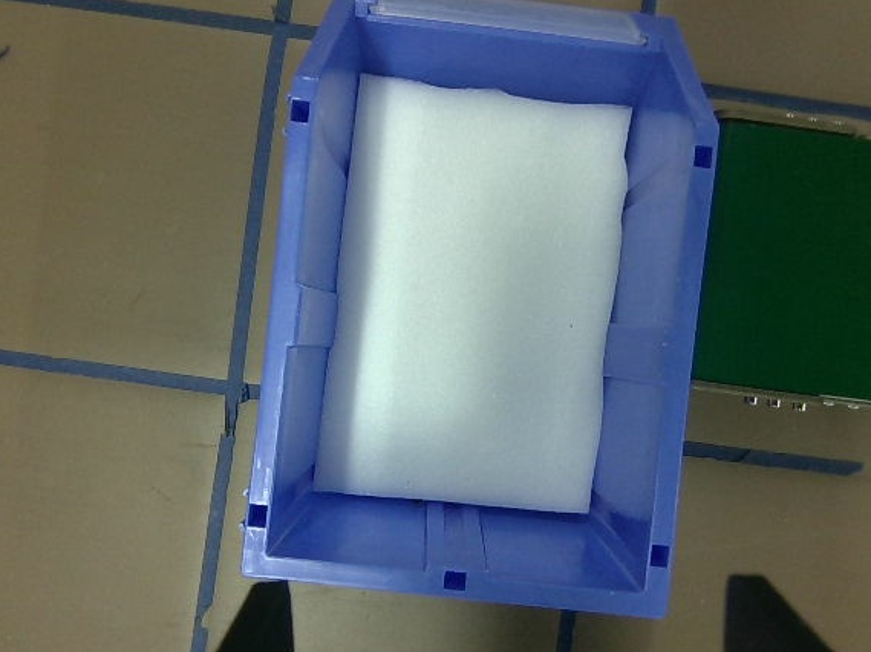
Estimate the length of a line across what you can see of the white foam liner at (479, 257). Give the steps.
Actual span ≈ 24.9 cm
Opposite edges: (452, 501), (498, 92)
Span in the image = √((498 − 452)² + (501 − 92)²) = 412 px
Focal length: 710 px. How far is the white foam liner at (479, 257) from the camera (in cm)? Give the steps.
Depth = focal length × actual span / span in the image = 710 × 24.9 / 412 = 42.9 cm
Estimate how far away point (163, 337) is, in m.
0.461
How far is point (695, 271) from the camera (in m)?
0.331
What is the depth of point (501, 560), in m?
0.349
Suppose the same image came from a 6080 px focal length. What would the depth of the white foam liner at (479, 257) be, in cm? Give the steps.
Depth = focal length × actual span / span in the image = 6080 × 24.9 / 412 = 367.5 cm
